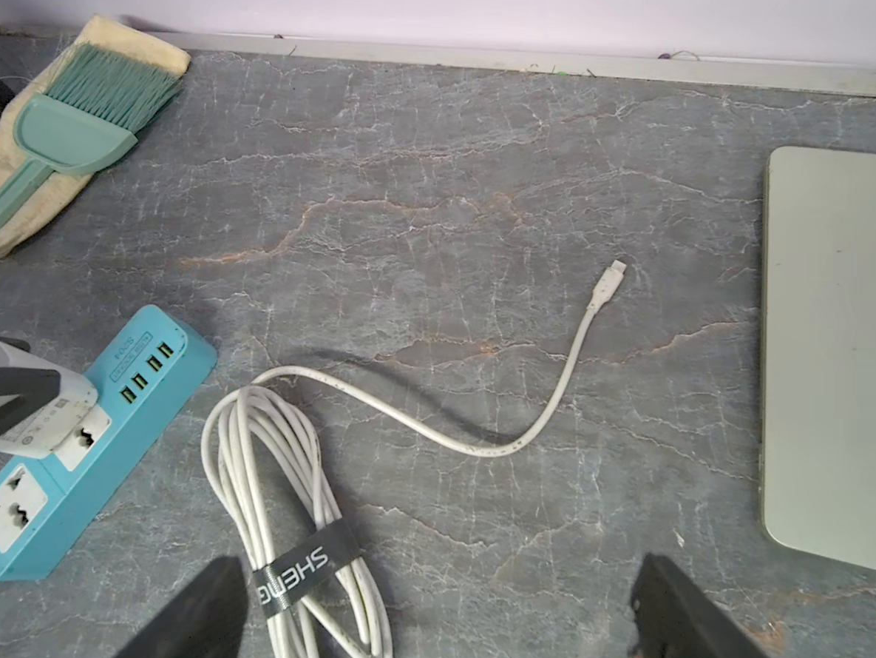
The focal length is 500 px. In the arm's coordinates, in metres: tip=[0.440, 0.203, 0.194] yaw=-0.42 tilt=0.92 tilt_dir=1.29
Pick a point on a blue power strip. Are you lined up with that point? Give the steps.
Blue power strip: pixel (43, 498)
Spot straight below the gripper: (496, 579)
Offset right in the picture: about -0.245 m
Offset up in the picture: about 0.035 m
Picture right, in the arm's axes = (cos(yaw), sin(yaw)) = (cos(-0.42), sin(-0.42)) = (0.913, -0.408)
Picture up, in the arm's axes = (-sin(yaw), cos(yaw)) = (0.408, 0.913)
Move = offset right * picture right + offset up * picture up = -0.245 * (0.913, -0.408) + 0.035 * (0.408, 0.913) = (-0.209, 0.132) m
New position = tip + move = (0.440, 0.203) + (-0.209, 0.132) = (0.231, 0.335) m
Length of the move = sqrt((-0.209)^2 + 0.132^2) = 0.247 m
Lined up (within 0.02 m)? 0.247 >= 0.02, so no
